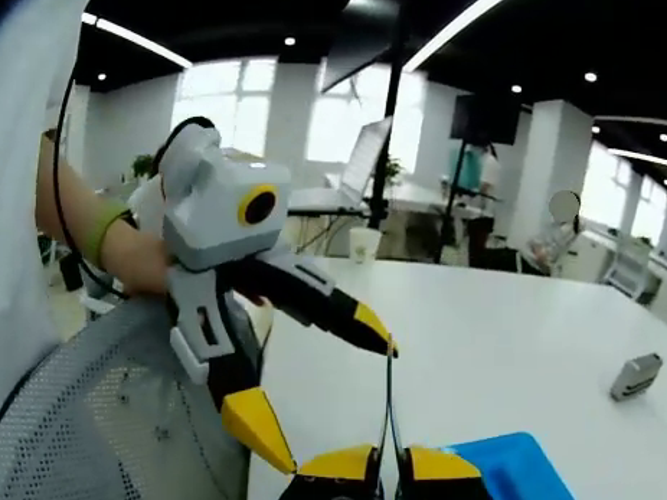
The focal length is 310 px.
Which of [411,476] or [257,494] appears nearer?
[411,476]

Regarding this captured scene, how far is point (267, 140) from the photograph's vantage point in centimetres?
401.1

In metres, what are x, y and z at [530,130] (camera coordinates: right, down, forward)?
(2.613, -1.806, 3.377)

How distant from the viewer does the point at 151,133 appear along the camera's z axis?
3.879 metres

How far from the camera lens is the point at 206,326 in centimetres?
14.9

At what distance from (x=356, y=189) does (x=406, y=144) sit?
3574mm

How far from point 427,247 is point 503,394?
247.5 cm

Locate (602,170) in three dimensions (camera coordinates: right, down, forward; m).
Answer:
(4.238, -1.552, 3.423)

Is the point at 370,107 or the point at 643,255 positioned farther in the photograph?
the point at 370,107

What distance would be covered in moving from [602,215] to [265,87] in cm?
560.5

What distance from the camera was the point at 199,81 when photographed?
3.705 meters

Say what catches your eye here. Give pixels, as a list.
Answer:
- tweezers (391, 396)

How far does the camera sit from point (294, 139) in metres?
4.005

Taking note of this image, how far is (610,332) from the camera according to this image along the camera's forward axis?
1.501 ft

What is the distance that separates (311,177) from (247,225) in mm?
4097

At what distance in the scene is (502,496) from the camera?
16.5 cm

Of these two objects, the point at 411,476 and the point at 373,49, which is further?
the point at 373,49

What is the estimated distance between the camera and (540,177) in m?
3.118
